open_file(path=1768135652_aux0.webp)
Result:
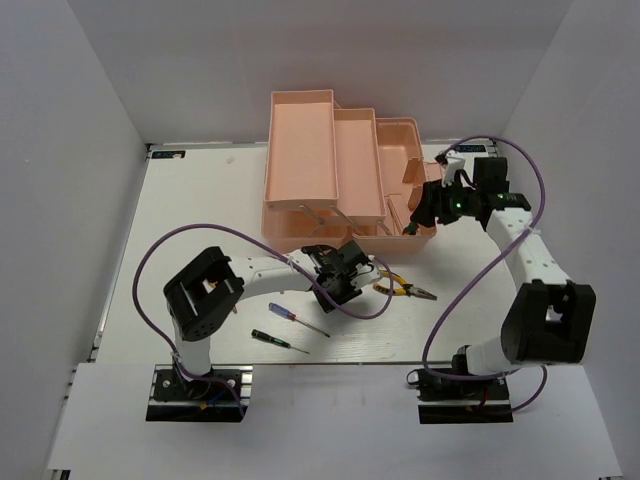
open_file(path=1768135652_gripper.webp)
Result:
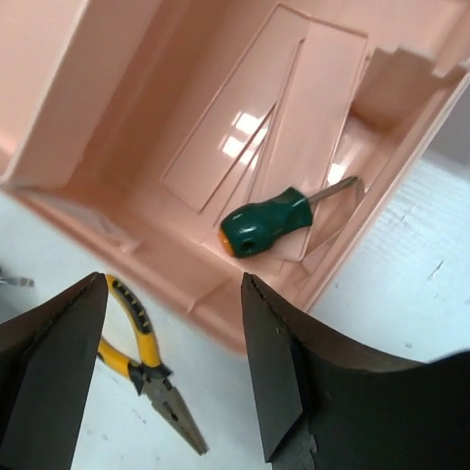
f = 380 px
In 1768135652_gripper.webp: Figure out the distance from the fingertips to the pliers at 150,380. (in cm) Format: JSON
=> {"value_cm": 19.2}
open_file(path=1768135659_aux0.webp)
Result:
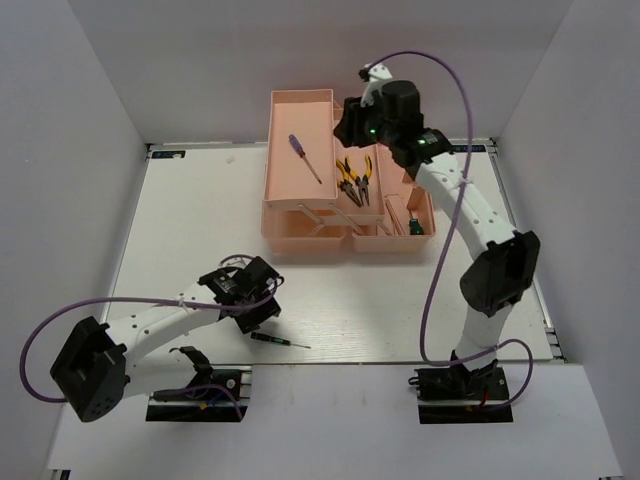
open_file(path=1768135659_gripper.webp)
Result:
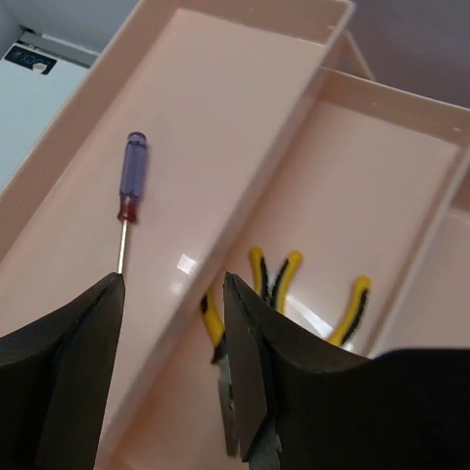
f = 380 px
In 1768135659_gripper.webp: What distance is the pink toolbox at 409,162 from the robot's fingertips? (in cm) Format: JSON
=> {"value_cm": 28.0}
